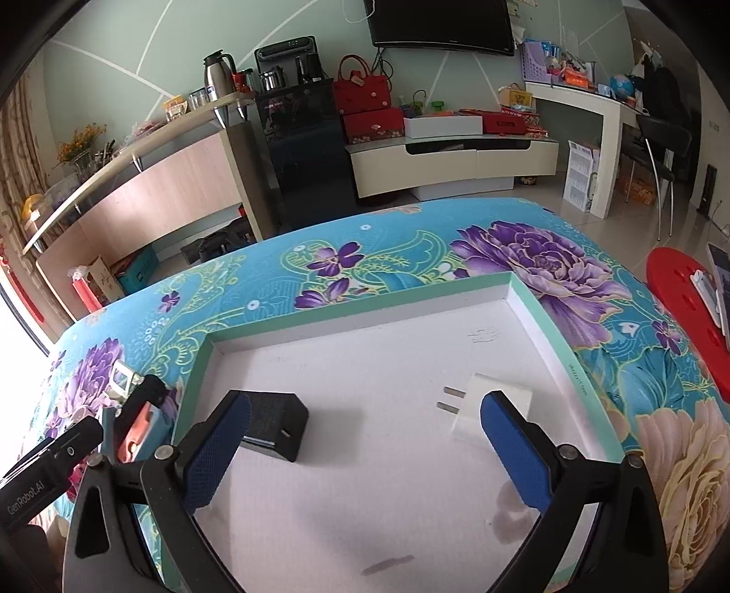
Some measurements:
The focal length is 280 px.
What's the camera's distance to the spot at <358, 170>? Answer in mm. -> 1156 mm.
What's the camera's distance to the spot at <581, 222>? Answer in mm. -> 1107 mm.
Which has the lower depth value, the spot at <309, 145> or the spot at <557, 347>? -> The spot at <557, 347>.
Find the depth of the spot at <396, 421>. Answer in mm. -> 180 mm.
The spot at <567, 393> is how far from the spot at <309, 145>? Answer in mm. -> 1206 mm.
Tell me the distance between the spot at <544, 234> and the spot at <557, 347>. Answer in mm. -> 208 mm.
Checking: how far is the spot at <544, 234> from my camera right now? Answer in mm. -> 302 mm.
